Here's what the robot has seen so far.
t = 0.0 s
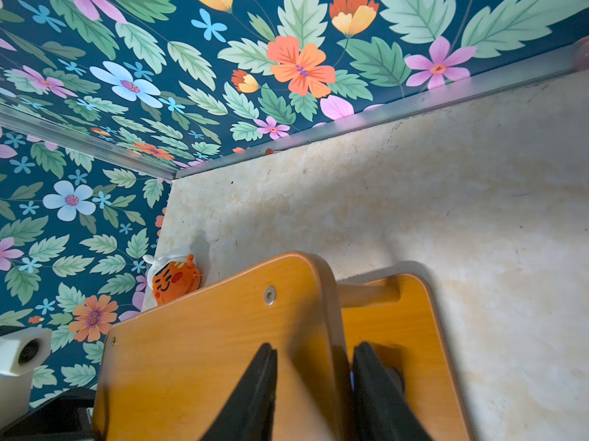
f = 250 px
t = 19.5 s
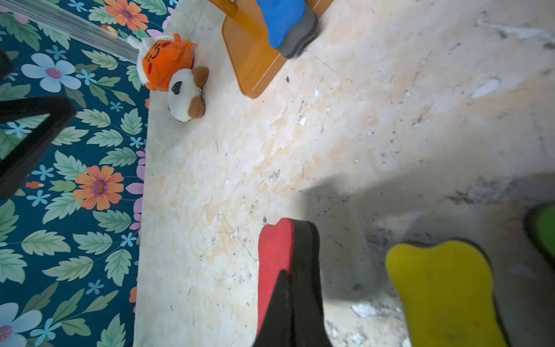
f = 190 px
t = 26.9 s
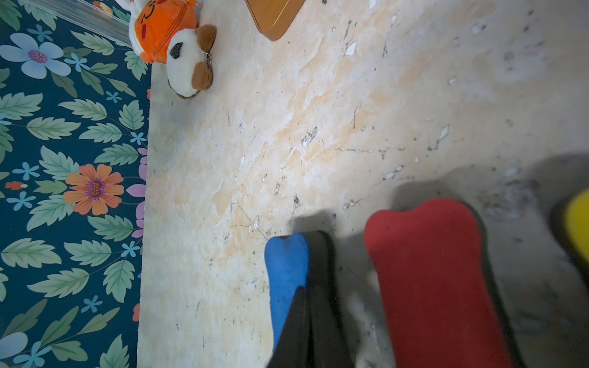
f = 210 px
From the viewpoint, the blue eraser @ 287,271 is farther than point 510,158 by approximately 3 cm.
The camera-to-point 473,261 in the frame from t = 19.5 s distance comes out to 8 cm.
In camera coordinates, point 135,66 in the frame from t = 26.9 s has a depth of 57 cm.
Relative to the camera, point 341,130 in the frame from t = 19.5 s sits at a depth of 14 cm.
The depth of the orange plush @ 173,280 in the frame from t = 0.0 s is 43 cm.
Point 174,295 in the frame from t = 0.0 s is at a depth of 43 cm.
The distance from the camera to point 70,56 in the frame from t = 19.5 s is 51 cm.
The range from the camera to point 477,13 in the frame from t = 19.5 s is 10 cm.
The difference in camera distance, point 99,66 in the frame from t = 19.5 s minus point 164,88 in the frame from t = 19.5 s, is 22 cm.
